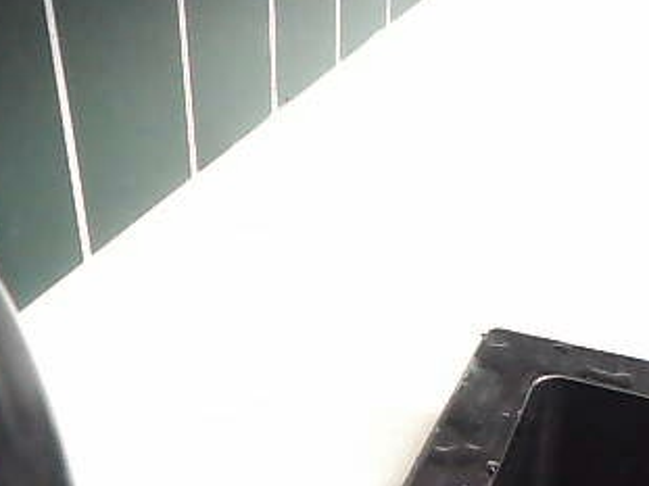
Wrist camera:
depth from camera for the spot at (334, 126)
The camera is 49.8 cm from the spot at (334, 126).

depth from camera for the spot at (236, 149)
The camera is 42.6 cm from the spot at (236, 149).

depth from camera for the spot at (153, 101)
The camera is 35.6 cm from the spot at (153, 101).

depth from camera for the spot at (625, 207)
The camera is 49.9 cm from the spot at (625, 207).

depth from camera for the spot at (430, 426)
The camera is 34.4 cm from the spot at (430, 426).

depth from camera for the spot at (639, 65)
The camera is 68.8 cm from the spot at (639, 65).

